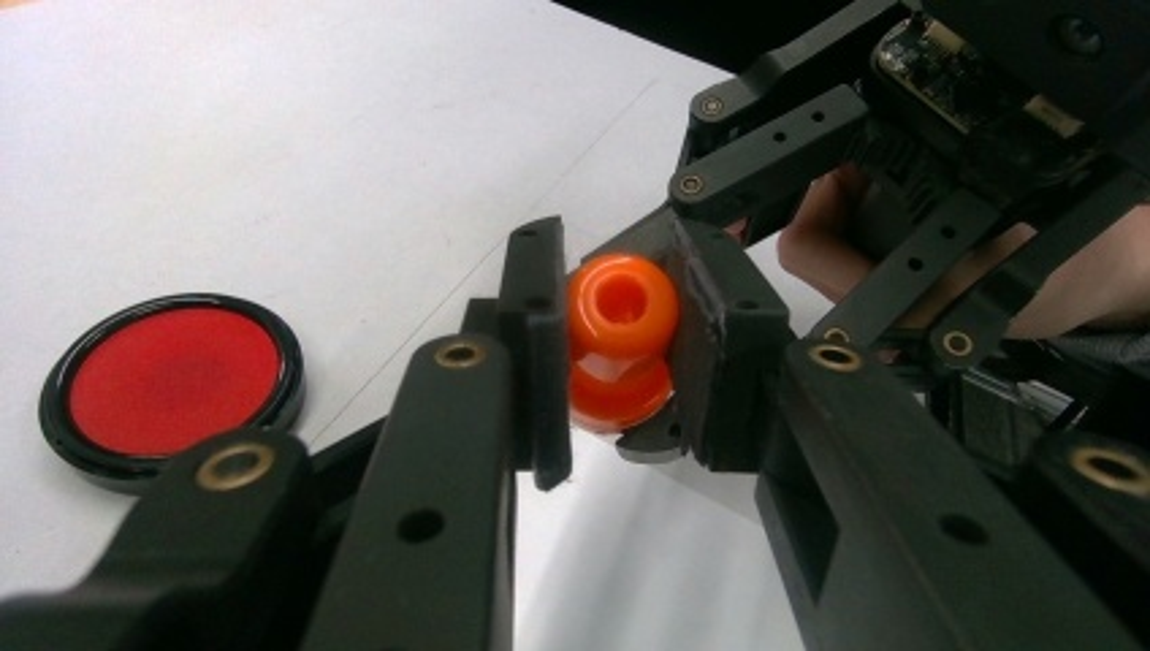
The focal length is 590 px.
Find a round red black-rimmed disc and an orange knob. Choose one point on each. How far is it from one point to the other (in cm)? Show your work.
Round red black-rimmed disc: at (180, 372), depth ~ 17.9 cm
Orange knob: at (619, 291), depth ~ 10.4 cm
Difference in the image plane ~ 13.0 cm
Depth difference = 17.9 - 10.4 = 7.5 cm
Straight-line distance = sqrt(difference in the image plane**2 + depth difference**2) = sqrt(13.0**2 + 7.5**2) = 15.0 cm
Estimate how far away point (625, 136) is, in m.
0.36
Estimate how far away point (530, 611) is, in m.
0.17
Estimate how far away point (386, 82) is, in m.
0.34
